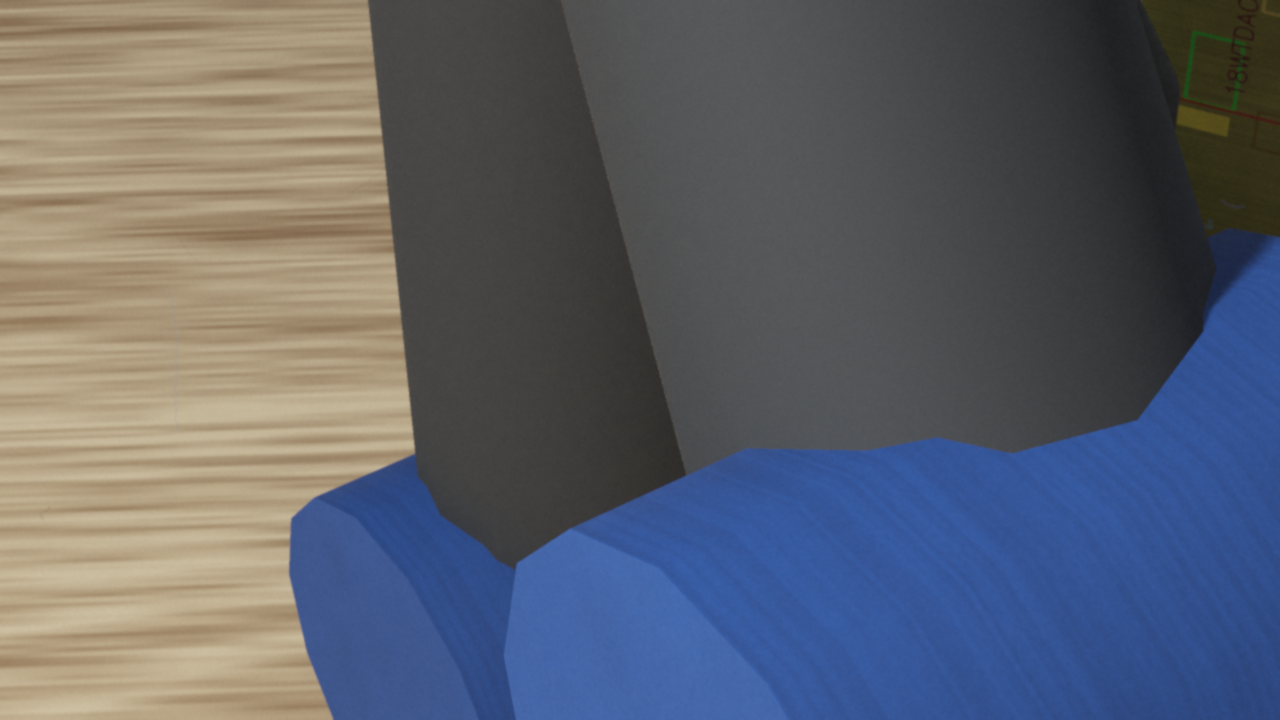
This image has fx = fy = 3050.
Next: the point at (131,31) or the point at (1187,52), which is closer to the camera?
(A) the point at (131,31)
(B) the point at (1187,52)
B
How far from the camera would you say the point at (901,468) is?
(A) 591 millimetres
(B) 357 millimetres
B
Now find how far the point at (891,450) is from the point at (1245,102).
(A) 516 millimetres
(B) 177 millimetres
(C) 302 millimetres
A
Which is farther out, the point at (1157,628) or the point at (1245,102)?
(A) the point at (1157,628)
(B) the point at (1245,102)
B
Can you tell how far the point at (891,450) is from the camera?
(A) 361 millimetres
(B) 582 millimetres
A
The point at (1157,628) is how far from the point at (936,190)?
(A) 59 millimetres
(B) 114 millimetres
A
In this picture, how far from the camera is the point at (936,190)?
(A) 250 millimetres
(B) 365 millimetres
B
